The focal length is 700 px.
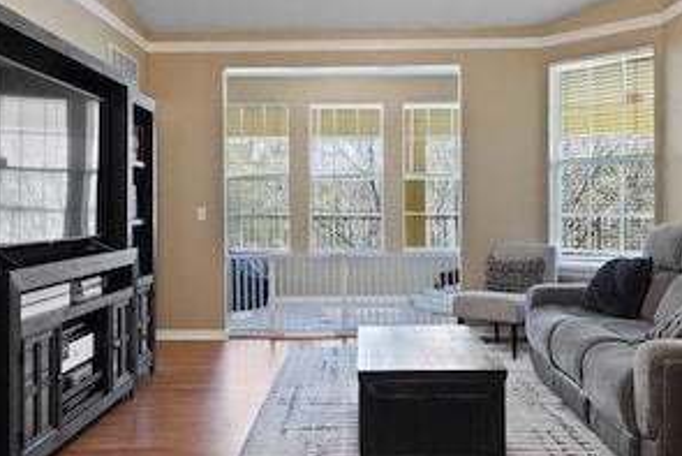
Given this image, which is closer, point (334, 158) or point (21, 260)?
point (21, 260)

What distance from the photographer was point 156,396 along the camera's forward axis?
15.0 feet

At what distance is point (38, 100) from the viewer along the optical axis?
351cm

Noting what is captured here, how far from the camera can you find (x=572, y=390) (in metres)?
3.93

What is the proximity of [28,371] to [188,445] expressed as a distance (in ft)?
2.90

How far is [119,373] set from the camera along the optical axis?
432cm

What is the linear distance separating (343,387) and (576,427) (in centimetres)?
153

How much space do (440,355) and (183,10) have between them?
162 inches

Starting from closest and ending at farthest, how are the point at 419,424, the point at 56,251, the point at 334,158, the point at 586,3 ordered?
the point at 419,424 → the point at 56,251 → the point at 586,3 → the point at 334,158

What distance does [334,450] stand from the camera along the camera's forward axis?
3.47 m

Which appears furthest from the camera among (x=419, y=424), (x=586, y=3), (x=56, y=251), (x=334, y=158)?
(x=334, y=158)

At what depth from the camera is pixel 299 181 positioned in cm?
800

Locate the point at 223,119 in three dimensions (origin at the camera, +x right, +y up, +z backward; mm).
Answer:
(-1082, 1003, -6435)

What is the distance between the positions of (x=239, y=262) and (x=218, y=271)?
86 cm

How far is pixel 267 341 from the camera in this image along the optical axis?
20.6 ft

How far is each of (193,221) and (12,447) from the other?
142 inches

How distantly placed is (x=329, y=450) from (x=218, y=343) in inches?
118

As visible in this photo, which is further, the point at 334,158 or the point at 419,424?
the point at 334,158

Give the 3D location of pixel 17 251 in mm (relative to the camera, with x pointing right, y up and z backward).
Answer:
(-1684, -118, -3684)

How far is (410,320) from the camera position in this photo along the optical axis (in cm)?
733

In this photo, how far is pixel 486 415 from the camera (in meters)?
3.11

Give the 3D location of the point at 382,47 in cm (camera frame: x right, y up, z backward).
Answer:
(39, 166, -639)

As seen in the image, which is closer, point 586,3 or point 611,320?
point 611,320
